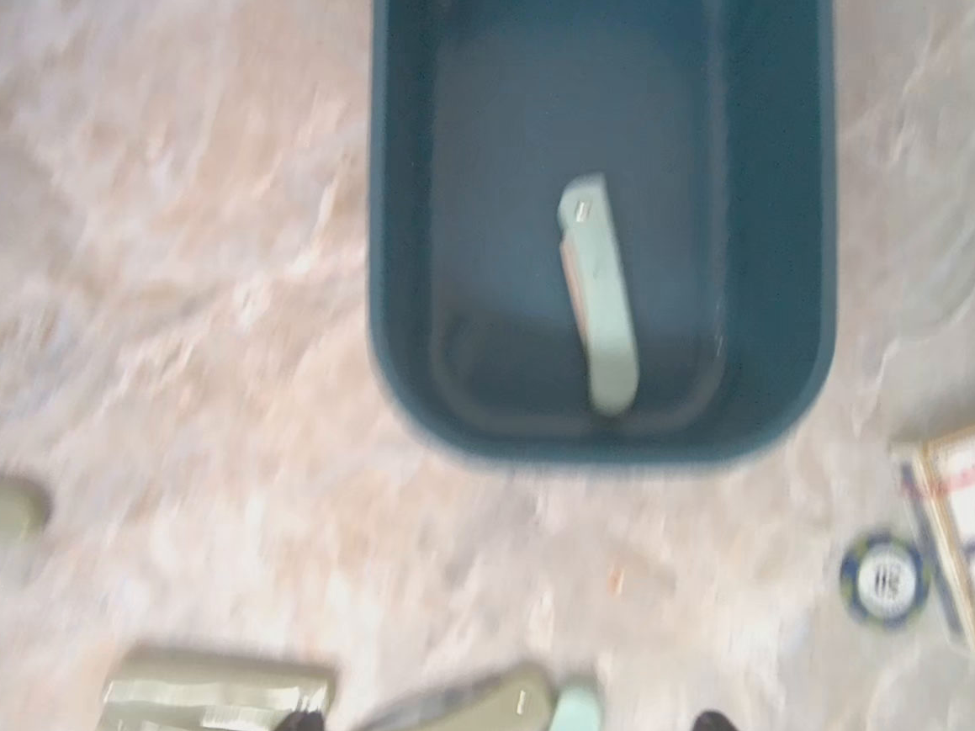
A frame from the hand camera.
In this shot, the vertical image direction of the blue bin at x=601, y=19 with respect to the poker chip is up.
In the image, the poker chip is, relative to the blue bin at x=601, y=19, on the right.
